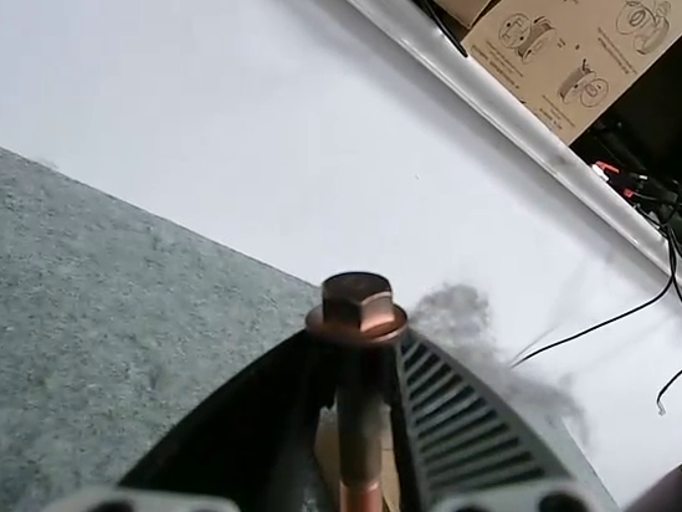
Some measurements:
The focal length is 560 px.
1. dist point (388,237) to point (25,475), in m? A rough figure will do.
0.40 metres.
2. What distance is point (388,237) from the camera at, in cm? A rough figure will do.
58 centimetres.
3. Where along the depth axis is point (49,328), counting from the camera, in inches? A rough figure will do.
12 inches.
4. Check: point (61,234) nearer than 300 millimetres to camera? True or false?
False.
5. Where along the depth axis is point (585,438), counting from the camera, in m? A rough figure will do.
0.84 metres.
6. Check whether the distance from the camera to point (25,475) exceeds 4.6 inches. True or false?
True.
